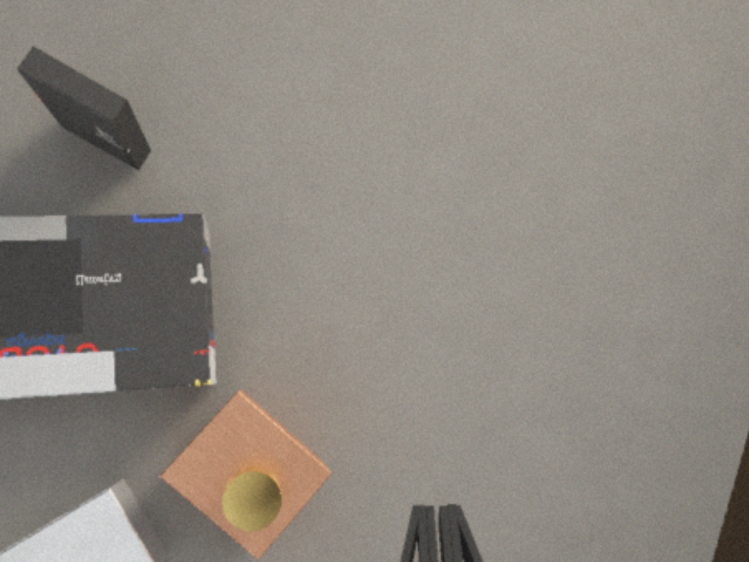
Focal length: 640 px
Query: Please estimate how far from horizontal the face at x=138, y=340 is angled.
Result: approximately 0°
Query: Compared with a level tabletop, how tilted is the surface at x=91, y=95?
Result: approximately 0°
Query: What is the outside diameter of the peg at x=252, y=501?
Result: approximately 29 mm
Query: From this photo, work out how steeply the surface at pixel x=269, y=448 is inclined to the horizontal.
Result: approximately 0°
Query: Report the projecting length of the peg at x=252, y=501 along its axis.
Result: approximately 20 mm
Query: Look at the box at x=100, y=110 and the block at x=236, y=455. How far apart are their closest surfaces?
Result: approximately 147 mm
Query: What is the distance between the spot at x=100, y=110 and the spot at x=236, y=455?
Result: approximately 187 mm
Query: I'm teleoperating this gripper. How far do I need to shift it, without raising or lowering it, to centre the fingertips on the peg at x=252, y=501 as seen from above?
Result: approximately 51 mm
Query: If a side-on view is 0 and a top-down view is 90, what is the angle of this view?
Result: approximately 77°
